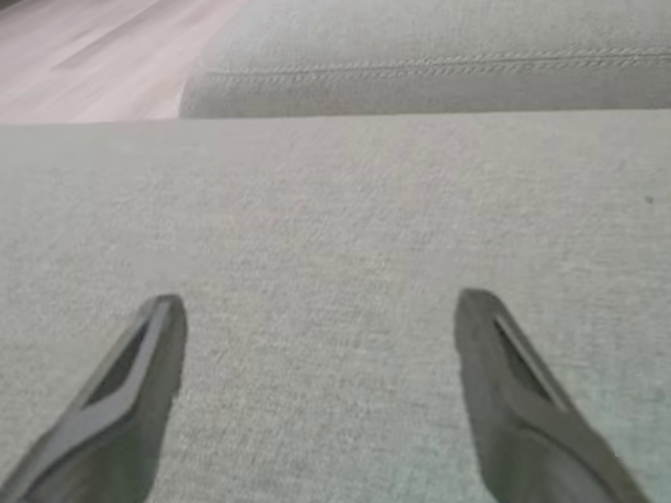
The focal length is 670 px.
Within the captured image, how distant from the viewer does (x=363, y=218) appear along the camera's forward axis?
224mm

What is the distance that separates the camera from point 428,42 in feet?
1.56

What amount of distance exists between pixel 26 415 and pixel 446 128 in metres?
0.20

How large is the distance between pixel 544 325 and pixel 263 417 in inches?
2.83

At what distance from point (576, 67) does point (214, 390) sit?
36.0 centimetres

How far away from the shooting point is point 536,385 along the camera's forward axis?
8.6cm

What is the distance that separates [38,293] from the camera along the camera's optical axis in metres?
0.22

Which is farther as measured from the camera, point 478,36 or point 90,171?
point 478,36

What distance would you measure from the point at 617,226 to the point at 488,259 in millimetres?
39

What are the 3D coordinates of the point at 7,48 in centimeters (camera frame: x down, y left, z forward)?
(-63.0, 101.6, 204.2)

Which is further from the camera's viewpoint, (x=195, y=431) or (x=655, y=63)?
(x=655, y=63)

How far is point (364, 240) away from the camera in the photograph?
8.31 inches

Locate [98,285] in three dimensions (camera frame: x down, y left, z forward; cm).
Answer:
(1.1, 7.7, 21.5)

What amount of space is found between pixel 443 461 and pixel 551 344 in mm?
42

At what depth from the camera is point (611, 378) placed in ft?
0.49

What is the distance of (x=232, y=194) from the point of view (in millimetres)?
258

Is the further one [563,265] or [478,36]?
[478,36]

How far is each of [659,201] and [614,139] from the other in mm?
54

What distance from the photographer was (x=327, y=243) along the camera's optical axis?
0.21 metres

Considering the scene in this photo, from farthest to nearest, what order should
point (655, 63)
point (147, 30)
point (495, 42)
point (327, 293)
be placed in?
point (147, 30) → point (495, 42) → point (655, 63) → point (327, 293)

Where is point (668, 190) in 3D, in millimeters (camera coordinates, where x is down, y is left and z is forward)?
(-19, -103, 211)

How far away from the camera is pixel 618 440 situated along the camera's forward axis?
0.446 feet

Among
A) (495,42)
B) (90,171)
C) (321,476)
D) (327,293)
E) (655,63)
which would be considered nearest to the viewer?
(321,476)
